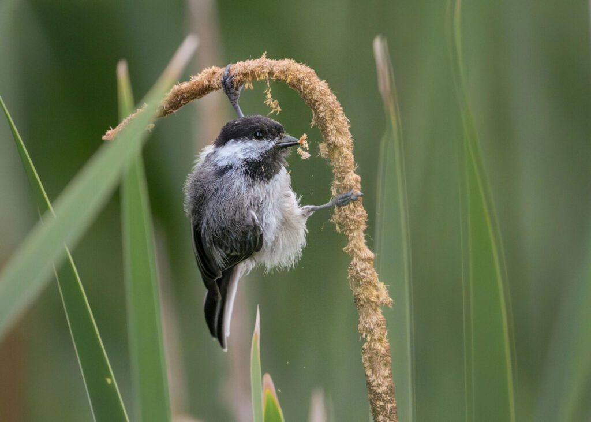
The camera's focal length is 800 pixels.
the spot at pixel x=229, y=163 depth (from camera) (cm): 39.9
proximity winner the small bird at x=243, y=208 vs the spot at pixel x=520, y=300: small bird at x=243, y=208
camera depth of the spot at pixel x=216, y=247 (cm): 40.0
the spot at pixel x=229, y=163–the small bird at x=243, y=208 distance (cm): 2.5
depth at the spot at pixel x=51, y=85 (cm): 54.2
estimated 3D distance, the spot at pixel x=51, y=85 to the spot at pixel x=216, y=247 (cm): 21.6
